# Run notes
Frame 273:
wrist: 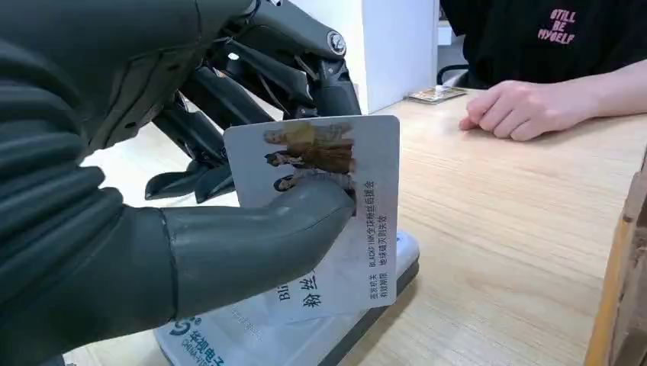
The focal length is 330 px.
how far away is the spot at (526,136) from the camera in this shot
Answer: 34.6 centimetres
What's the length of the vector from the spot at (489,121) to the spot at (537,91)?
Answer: 5.3 centimetres
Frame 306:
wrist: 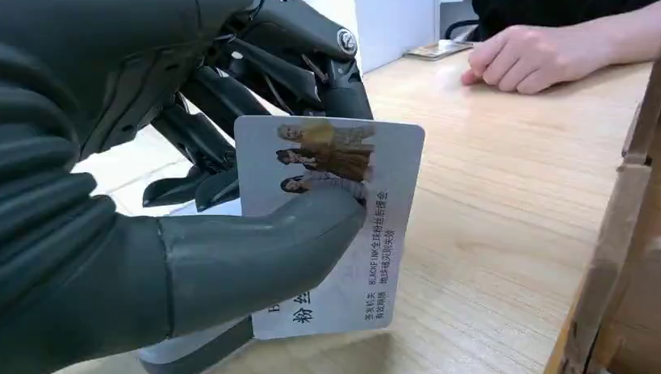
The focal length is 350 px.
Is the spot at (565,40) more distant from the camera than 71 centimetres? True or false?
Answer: False
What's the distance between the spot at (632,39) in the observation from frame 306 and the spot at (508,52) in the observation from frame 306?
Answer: 12.3 centimetres
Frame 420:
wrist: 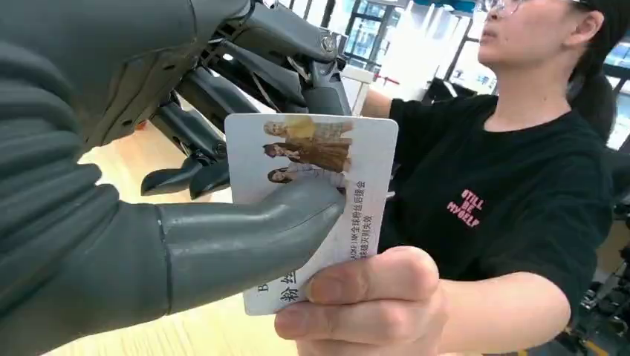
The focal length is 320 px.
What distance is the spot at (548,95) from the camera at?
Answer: 48.1 centimetres
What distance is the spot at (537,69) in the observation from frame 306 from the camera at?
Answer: 33.0 centimetres
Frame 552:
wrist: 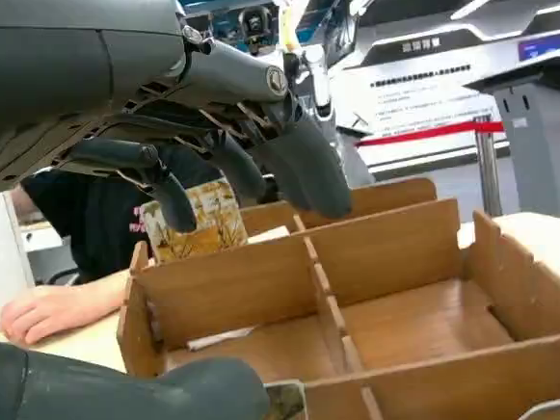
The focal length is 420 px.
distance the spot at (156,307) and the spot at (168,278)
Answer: 1.9 centimetres
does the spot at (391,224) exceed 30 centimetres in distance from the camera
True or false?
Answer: False
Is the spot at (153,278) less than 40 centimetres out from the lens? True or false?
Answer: True
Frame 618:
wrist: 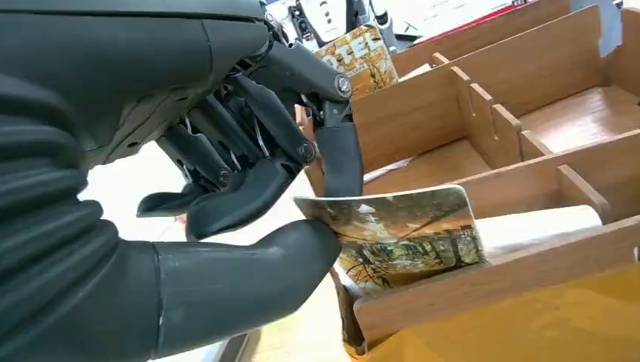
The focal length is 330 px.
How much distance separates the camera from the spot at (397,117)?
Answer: 21.8 centimetres
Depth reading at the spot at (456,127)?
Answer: 22.3 centimetres
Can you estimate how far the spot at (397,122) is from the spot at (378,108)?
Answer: 1.6 centimetres
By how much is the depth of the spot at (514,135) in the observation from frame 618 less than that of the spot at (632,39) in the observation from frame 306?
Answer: 18.2 centimetres
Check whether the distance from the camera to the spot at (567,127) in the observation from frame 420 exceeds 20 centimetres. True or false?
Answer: True
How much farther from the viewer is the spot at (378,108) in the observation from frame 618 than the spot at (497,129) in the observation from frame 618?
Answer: 3.9 centimetres
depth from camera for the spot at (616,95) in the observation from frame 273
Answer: 35.7 centimetres
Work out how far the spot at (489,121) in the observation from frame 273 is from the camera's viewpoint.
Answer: 36.5 centimetres
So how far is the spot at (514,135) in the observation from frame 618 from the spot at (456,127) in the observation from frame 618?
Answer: 6.5 centimetres
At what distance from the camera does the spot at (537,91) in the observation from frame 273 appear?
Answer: 34.3 centimetres
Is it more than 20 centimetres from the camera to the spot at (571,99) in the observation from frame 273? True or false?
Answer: True
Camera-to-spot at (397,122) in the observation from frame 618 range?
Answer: 21.9 centimetres
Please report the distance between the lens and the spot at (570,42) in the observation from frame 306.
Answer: 33.0 centimetres
